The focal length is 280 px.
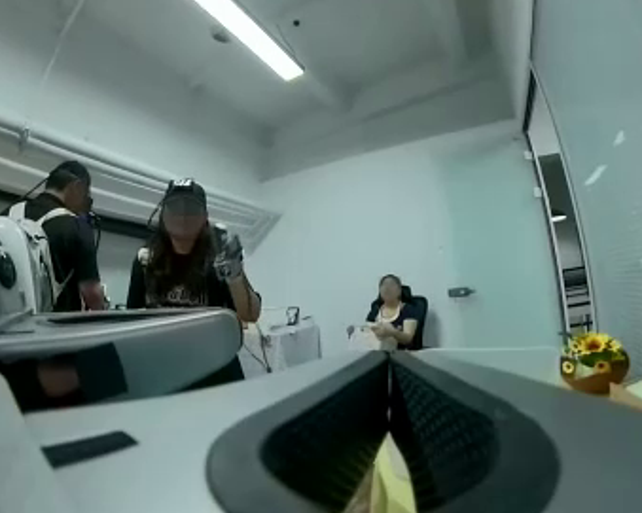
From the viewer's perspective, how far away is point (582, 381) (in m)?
0.532

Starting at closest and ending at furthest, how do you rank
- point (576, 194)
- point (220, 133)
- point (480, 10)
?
point (576, 194) < point (480, 10) < point (220, 133)

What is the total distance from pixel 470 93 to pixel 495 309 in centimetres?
192.4

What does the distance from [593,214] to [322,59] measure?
2.609 meters

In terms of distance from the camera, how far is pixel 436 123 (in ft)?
7.351

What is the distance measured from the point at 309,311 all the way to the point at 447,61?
112.52 inches

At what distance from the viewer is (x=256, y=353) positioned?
7.917 ft

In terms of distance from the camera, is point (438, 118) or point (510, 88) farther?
point (438, 118)

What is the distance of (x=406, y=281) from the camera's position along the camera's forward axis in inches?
91.52

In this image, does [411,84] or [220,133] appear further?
[220,133]

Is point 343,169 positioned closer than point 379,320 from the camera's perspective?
No

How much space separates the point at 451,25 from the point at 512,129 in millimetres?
1057

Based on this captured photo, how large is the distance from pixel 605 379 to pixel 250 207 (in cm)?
288.4

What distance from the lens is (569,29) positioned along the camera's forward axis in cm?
56.6

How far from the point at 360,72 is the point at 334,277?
2094 mm

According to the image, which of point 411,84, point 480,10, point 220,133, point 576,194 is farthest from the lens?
point 220,133

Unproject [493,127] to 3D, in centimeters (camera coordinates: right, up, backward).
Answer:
(143.0, 108.2, -195.0)

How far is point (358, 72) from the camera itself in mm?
2543

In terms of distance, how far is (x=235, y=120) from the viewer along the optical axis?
3075 millimetres

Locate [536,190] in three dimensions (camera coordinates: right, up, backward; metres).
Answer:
(1.641, 0.478, -1.738)

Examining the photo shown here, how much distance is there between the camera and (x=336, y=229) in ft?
9.005

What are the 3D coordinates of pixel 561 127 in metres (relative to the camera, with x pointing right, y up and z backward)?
(1.124, 0.596, -0.951)

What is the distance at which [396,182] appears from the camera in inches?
95.35
